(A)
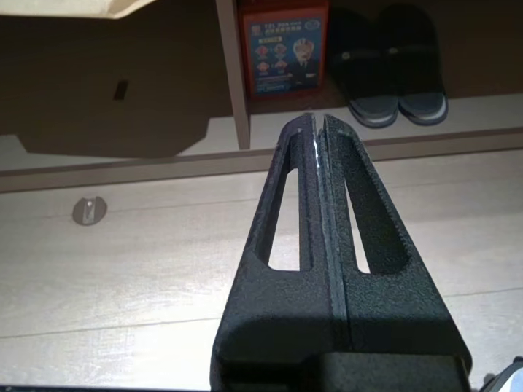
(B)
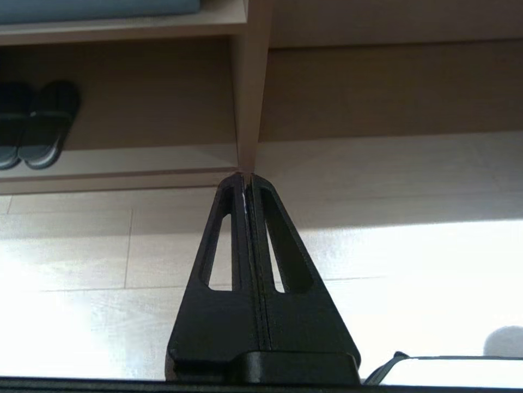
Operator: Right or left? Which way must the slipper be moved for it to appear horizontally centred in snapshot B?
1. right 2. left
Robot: 1
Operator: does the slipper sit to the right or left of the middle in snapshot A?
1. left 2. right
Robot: 2
